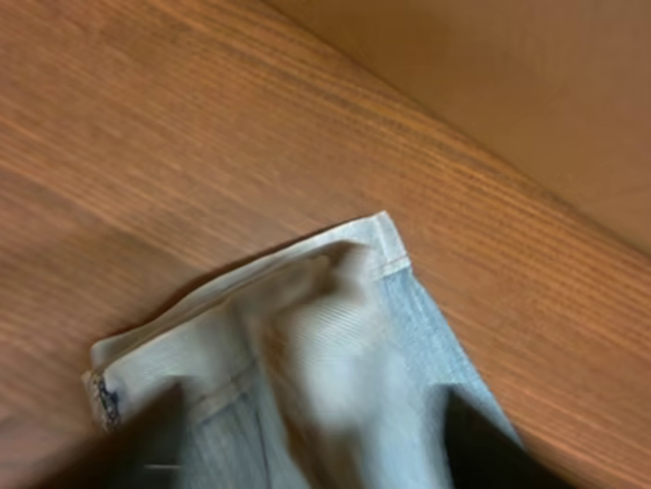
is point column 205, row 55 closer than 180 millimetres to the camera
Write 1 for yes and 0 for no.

0

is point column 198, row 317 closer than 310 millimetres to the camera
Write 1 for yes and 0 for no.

1

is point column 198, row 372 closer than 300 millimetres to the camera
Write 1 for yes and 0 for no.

1

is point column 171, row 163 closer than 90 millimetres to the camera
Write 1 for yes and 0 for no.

0

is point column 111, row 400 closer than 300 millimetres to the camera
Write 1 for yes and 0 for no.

1

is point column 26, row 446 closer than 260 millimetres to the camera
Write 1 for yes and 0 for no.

1

